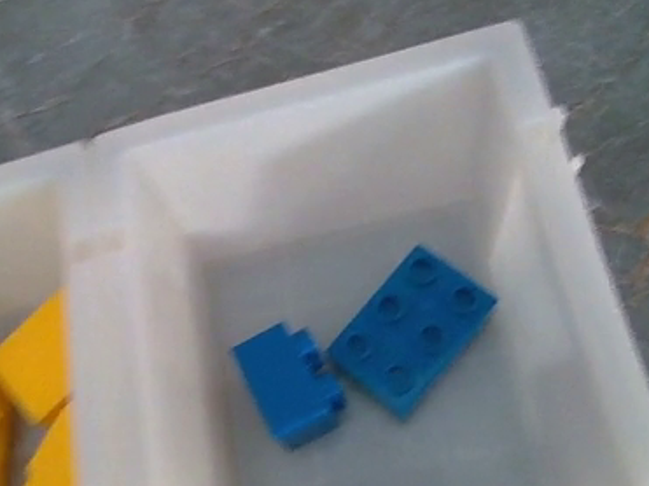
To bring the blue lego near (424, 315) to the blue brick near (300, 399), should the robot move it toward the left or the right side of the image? Left.
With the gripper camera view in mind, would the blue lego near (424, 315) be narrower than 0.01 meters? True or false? False.
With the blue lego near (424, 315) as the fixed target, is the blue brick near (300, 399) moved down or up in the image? Up.
